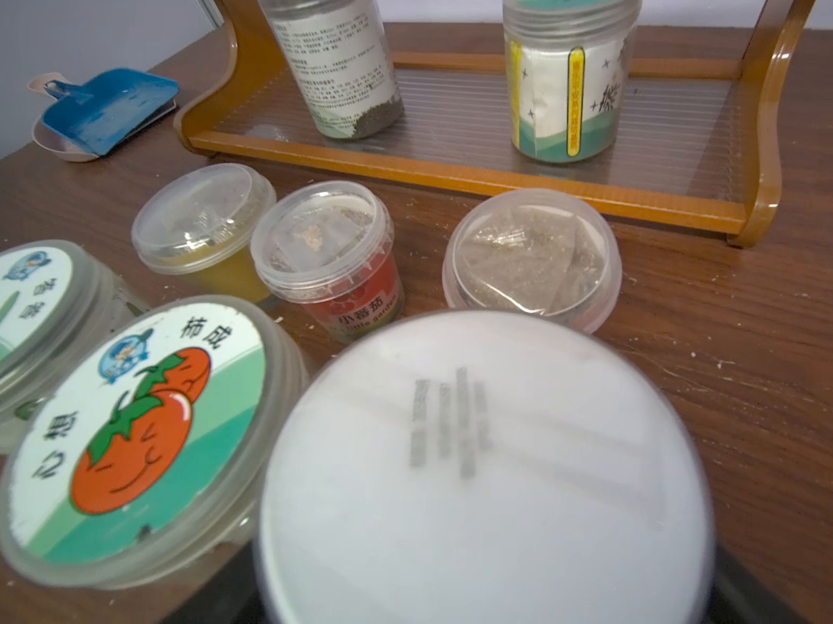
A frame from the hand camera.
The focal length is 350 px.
Prompt: Is the gripper to the left of the green-lidded jar at pixel column 135, row 467 in the image?
Response: no

Prompt: For a straight-on approach to the white-lidded jar at pixel column 50, row 296, what lateral and vertical repositioning does the gripper need first? Answer in a sentence.
Response: That's 17.6 centimeters to the left and 2.6 centimeters up.

Prompt: Going 3.3 centimeters along the direction the fingers point: short of the white-lidded jar at pixel column 50, row 296 still?
Response: yes

Prompt: In the wrist camera, up or down from the end effector centerline, how far is the green-lidded jar at pixel column 135, row 467? Answer in a sentence.
Response: You need 0.5 centimeters up.

Prompt: find the forward offset of the green-lidded jar at pixel column 135, row 467 from the fingertips along the tool axis
Tell me briefly.
Response: The green-lidded jar at pixel column 135, row 467: 0.9 centimeters.

